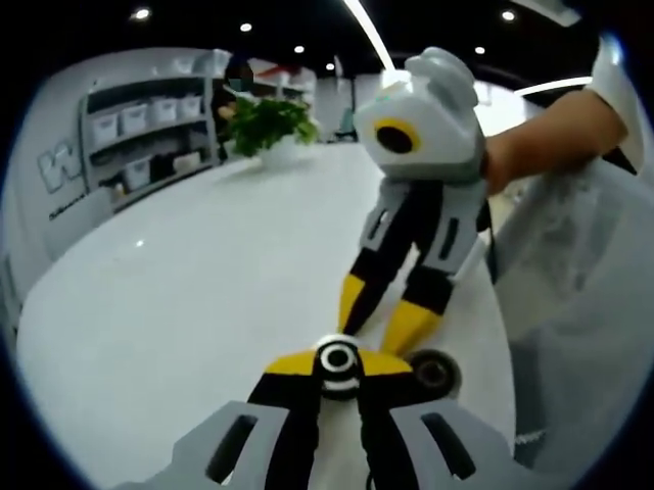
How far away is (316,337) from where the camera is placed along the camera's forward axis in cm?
15.8

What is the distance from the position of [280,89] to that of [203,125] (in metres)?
1.374

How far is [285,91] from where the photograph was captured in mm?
2985

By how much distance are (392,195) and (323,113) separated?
17.006 ft

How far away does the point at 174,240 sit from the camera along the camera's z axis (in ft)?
1.029

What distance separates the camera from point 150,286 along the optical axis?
20.9 centimetres

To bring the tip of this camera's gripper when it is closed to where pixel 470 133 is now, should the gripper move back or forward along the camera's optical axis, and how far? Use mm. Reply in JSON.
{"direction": "back", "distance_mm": 23}

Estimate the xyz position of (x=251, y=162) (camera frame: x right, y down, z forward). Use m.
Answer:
(-0.432, -0.472, 1.033)

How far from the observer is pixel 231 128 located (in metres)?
0.623

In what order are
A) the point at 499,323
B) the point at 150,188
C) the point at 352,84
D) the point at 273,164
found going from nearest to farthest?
1. the point at 499,323
2. the point at 273,164
3. the point at 150,188
4. the point at 352,84

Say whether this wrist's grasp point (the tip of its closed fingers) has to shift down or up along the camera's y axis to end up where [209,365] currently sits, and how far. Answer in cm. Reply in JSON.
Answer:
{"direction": "down", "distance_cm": 2.9}

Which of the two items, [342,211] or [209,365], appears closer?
[209,365]

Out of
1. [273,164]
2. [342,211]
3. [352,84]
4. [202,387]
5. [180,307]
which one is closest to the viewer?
[202,387]

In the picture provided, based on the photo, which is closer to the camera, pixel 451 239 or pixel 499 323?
pixel 451 239

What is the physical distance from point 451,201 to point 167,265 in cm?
34.3

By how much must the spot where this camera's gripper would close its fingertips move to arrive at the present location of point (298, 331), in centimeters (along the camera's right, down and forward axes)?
(-3.1, 0.5, 4.8)

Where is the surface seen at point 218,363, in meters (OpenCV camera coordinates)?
(-0.088, 0.086, 0.133)

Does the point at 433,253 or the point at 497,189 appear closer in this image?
the point at 433,253

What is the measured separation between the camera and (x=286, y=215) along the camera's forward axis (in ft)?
1.189

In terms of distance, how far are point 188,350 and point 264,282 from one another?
4.15 inches

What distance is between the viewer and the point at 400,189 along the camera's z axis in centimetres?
15.7

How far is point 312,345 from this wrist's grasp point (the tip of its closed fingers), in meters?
0.043

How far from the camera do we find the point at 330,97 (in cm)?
403.4

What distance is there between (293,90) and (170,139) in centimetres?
239.8

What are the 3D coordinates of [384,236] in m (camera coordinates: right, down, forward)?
(0.037, -0.011, 0.152)

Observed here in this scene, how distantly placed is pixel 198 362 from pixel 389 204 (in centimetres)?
19.6

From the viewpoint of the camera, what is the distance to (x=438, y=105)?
0.085 meters
